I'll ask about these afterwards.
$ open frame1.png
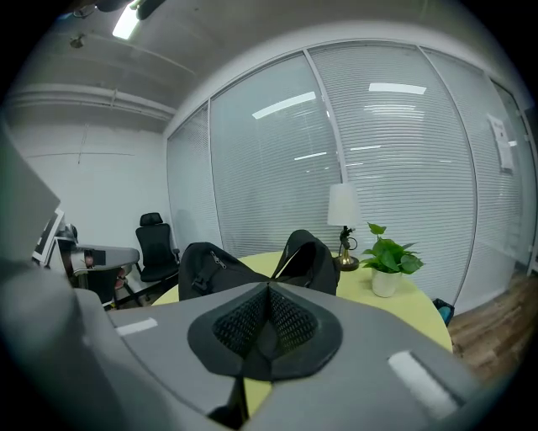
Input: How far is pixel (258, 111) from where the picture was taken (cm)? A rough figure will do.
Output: Approx. 88 cm
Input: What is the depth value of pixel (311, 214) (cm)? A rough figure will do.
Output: Approx. 82 cm
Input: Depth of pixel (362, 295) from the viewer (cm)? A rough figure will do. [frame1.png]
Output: Approx. 34 cm
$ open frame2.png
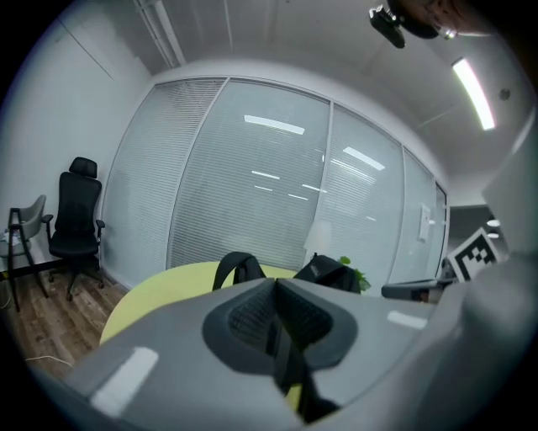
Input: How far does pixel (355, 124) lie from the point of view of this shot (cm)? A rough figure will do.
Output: Approx. 104 cm
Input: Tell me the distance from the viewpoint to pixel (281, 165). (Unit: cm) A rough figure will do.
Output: Approx. 95 cm
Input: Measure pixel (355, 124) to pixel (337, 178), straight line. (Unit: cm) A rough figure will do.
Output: Approx. 75 cm
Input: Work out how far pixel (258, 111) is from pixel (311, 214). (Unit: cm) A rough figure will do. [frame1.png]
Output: Approx. 94 cm
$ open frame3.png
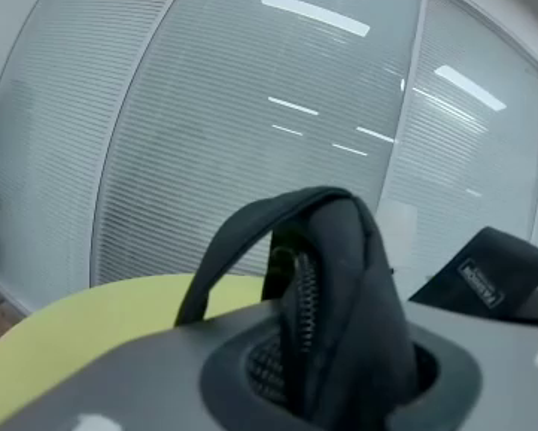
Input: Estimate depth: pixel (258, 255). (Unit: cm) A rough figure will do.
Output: Approx. 86 cm
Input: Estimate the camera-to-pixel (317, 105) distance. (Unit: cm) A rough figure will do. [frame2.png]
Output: Approx. 100 cm
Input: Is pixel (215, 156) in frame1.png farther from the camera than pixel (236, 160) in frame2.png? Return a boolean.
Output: True
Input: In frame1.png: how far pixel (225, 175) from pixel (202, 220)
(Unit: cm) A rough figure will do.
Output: Approx. 58 cm
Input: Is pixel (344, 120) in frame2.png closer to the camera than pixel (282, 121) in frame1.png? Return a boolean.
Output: False
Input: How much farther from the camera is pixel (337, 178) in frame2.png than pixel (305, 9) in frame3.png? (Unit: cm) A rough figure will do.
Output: 28 cm
